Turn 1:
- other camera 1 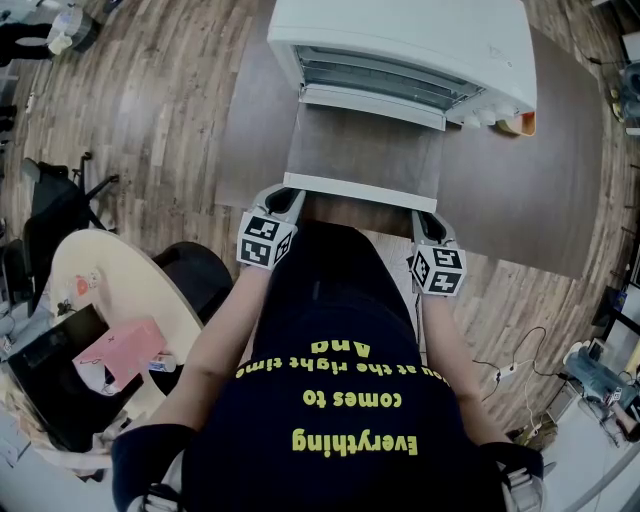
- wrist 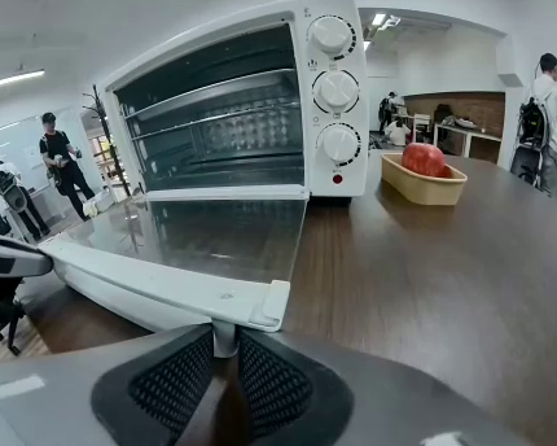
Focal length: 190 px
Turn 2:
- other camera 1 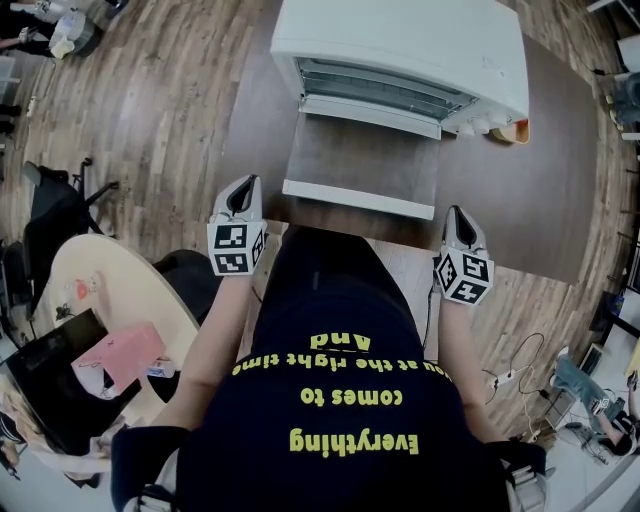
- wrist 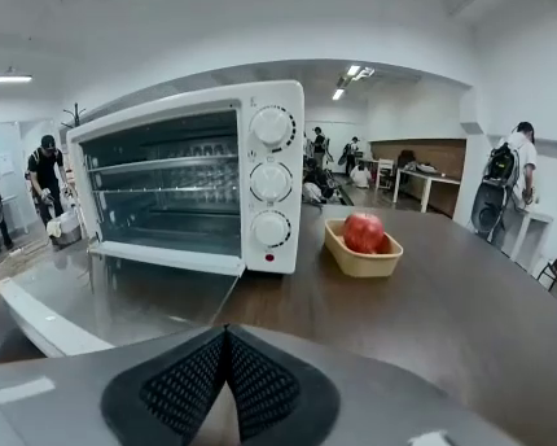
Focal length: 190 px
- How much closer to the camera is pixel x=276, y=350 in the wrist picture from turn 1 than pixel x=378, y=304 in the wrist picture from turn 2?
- 0.191 m
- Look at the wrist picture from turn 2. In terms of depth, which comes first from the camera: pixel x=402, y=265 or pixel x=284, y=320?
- pixel x=284, y=320
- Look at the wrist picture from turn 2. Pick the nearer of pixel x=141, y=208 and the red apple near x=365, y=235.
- the red apple near x=365, y=235
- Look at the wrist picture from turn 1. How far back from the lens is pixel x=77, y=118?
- around 2.714 m
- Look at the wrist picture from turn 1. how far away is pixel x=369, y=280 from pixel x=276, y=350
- around 0.126 m
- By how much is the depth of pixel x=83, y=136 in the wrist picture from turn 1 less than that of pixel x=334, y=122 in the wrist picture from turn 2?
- 2.064 m
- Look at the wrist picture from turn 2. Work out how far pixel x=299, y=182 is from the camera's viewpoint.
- around 0.241 m
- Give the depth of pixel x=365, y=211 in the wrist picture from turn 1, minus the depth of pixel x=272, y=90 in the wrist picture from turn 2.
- 0.078 m
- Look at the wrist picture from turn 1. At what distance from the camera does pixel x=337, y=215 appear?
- around 0.275 m
